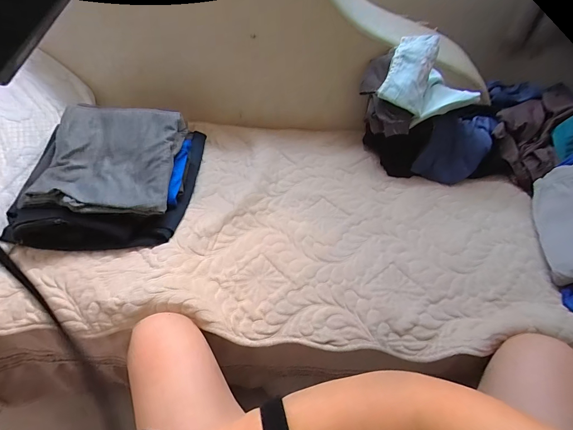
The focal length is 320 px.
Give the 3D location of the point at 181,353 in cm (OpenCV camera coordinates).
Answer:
(-14.7, 19.4, 44.3)

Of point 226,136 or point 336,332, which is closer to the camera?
point 336,332

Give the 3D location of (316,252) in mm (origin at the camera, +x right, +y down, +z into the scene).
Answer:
(59, 74, 620)

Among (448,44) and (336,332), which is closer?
(336,332)

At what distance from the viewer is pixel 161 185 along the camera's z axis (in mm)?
615

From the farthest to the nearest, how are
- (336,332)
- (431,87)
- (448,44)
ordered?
(448,44) > (431,87) > (336,332)

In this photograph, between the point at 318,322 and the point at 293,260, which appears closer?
the point at 318,322

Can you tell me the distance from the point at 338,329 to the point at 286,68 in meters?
0.67

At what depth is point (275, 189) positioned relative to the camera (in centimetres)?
73.3

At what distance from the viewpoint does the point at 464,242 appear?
65.8 cm

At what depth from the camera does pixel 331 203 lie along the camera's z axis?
0.72 m

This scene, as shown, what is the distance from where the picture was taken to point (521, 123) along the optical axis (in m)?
0.77

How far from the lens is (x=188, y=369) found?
0.43 metres

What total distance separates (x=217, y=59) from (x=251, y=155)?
27.0cm

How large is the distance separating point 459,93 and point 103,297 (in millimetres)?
815

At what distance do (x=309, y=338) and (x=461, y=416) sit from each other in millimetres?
324

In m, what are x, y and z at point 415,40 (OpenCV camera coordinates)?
(0.298, -0.402, 0.729)

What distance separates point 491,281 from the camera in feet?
1.98

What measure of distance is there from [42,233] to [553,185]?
40.62 inches

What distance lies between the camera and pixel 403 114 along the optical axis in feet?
2.39

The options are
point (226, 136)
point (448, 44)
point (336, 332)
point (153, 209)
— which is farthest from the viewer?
point (448, 44)

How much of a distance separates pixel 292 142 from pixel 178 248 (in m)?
0.43

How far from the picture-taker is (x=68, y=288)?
0.56m
